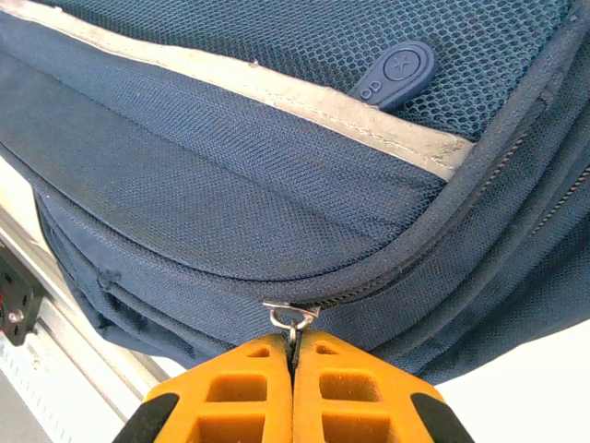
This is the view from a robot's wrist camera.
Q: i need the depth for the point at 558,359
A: 154 mm
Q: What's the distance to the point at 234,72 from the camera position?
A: 96 mm
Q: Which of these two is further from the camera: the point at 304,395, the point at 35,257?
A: The point at 35,257
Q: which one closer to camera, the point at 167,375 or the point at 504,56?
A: The point at 504,56
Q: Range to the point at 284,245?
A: 88 mm
